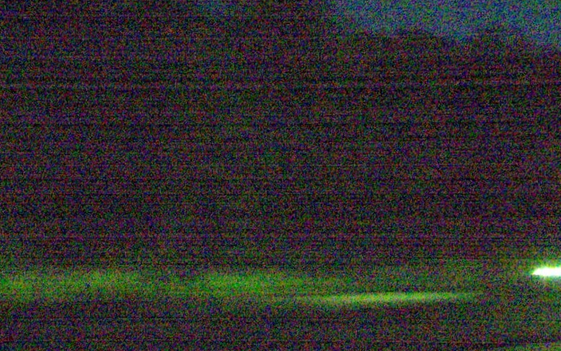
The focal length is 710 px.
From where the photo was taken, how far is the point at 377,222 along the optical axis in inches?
1370

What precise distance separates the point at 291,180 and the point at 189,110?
564 cm

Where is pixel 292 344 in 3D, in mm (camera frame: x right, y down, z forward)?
(61, 892, 3910)

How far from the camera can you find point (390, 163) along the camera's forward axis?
119ft

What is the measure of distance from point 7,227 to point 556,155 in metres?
29.7

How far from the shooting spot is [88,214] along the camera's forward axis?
88.4 ft

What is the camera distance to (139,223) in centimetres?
2931

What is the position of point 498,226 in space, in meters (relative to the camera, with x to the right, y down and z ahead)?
(11.81, 2.79, 41.81)

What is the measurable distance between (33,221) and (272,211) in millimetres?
11601

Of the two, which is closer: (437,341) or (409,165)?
(437,341)

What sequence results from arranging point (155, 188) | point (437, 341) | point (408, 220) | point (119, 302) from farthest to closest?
point (408, 220) > point (155, 188) > point (437, 341) > point (119, 302)

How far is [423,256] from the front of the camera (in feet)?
124

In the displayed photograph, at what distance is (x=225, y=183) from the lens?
3097 cm

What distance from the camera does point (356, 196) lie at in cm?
3331

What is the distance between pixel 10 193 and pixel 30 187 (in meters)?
0.75

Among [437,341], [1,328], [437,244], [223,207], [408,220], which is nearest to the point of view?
[1,328]

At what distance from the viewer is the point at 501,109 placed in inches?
1661

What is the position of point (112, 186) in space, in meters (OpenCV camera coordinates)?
(-6.48, 0.38, 26.98)

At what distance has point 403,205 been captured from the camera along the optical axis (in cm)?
3594

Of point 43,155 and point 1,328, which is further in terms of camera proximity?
point 43,155

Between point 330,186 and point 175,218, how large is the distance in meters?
8.62

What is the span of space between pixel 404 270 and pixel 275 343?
2907 cm

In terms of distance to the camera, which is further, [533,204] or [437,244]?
[533,204]
